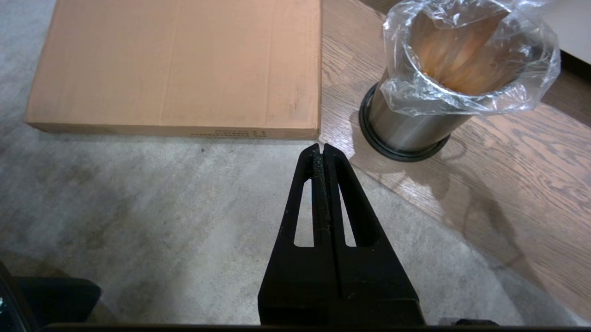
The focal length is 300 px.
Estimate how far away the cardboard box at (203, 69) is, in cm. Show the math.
Real size ≈ 69.7 cm
Endpoints: (37, 69), (320, 69)
Size in the image = 320 − 37 = 283 px
Distance = focal length × real size ÷ size in the image = 300 × 69.7 ÷ 283 = 73.9 cm
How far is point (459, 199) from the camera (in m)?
0.724
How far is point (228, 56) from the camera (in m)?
0.749
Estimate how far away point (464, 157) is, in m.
0.749
